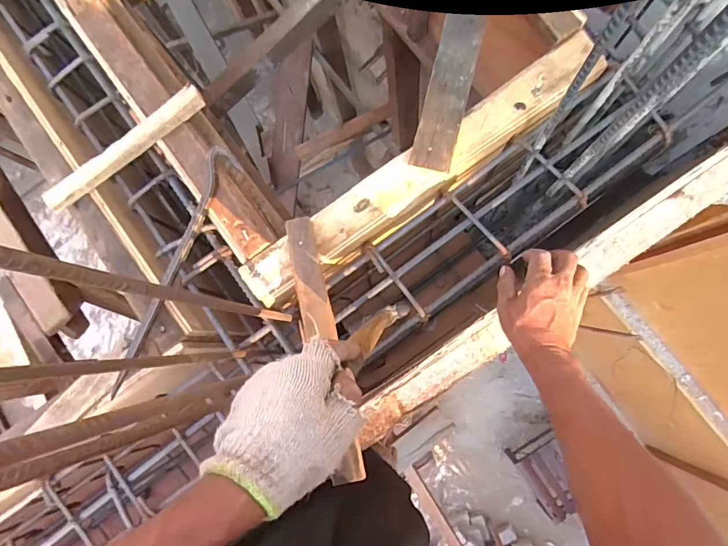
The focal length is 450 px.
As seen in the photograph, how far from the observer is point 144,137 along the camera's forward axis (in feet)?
2.226

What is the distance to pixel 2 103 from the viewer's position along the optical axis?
28.06 inches

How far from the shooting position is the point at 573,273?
0.514 metres

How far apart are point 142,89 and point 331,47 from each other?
1.666 metres

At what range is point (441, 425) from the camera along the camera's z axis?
1907 millimetres

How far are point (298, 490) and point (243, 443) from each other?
0.047 meters

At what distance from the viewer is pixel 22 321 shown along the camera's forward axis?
1074 millimetres

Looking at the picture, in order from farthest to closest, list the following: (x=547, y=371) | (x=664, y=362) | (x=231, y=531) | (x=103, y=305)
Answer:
1. (x=664, y=362)
2. (x=103, y=305)
3. (x=547, y=371)
4. (x=231, y=531)

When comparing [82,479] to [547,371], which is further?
[82,479]

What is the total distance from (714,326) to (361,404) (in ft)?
4.800

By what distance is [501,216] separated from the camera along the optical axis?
39.68 inches

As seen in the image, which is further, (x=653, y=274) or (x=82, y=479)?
(x=653, y=274)

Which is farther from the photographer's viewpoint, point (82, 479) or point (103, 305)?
point (103, 305)

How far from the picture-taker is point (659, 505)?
0.328 m

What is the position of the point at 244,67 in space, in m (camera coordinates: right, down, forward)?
(-0.297, -0.512, 1.129)

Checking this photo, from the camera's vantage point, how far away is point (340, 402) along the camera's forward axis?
1.080 ft

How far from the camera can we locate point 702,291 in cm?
143.1

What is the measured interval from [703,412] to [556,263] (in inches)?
71.19

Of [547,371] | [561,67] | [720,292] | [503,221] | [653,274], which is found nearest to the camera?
[547,371]

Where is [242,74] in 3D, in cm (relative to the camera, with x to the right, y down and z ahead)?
(-30.5, -49.6, 113.5)

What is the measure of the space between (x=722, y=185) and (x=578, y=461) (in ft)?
1.404

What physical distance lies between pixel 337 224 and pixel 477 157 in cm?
22.4

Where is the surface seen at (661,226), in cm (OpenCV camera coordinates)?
(38.1, -6.0, 58.2)
